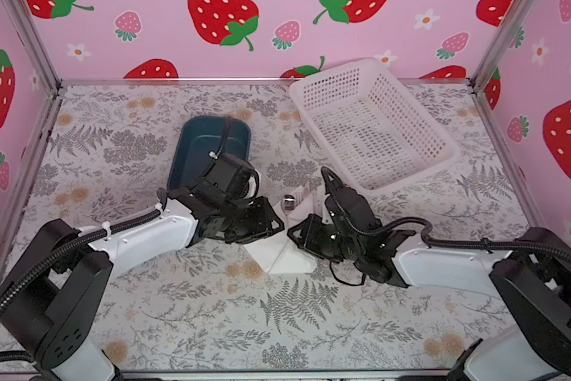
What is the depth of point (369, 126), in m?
1.14
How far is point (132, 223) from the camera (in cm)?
55.5
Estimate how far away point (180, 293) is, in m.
0.88
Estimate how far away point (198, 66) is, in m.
1.25
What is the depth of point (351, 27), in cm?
114.8
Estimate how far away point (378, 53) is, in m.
1.22
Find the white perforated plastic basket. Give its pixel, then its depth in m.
(375, 136), 1.123 m
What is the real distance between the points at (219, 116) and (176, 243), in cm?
57.6
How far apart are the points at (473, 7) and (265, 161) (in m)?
0.64
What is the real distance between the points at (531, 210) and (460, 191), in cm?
18.0
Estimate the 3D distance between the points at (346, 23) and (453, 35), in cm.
29.0
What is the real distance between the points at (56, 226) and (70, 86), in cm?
82.1
